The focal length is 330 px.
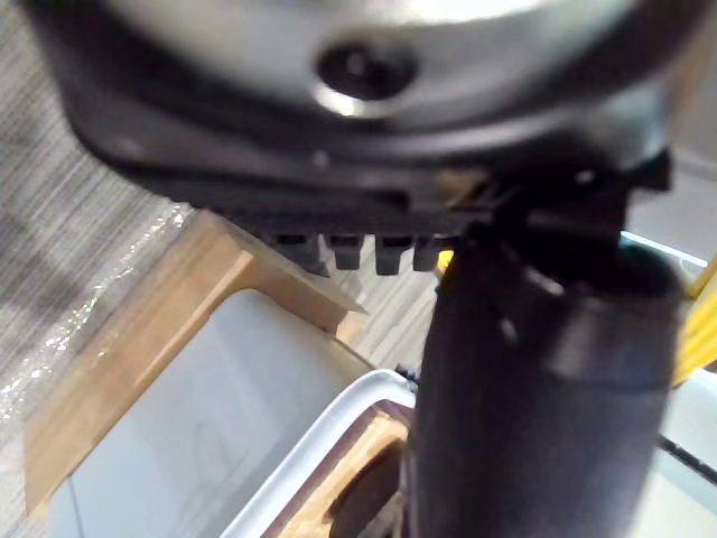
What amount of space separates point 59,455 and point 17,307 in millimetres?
271

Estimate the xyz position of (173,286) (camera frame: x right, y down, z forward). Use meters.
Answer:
(-0.352, -0.002, 0.587)

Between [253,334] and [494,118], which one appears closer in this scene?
[494,118]

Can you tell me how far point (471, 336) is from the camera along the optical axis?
0.190 ft

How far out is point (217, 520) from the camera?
1.193ft

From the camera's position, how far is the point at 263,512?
0.344 m

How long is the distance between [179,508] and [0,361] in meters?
0.480

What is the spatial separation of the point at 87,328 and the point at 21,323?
3.72 inches

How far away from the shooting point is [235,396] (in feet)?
1.412

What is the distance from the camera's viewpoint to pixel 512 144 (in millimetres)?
49

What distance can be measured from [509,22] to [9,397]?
0.940 meters

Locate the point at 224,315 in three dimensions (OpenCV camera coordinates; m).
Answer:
(-0.230, 0.043, 0.517)

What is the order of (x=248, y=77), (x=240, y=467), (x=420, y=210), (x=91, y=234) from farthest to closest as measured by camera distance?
1. (x=91, y=234)
2. (x=240, y=467)
3. (x=420, y=210)
4. (x=248, y=77)

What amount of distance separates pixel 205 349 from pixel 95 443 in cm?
27.3

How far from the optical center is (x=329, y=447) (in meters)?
0.349

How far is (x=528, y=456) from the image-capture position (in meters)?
0.053

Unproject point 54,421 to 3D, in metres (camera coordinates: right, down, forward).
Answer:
(-0.604, 0.254, 0.625)

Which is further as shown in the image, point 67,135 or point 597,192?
point 67,135

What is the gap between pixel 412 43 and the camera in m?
0.042

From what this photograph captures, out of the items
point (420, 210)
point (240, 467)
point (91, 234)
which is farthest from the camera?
point (91, 234)

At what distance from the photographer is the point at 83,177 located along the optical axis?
1.713 feet

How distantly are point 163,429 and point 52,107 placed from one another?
1.561 feet

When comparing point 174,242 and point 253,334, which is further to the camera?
point 174,242
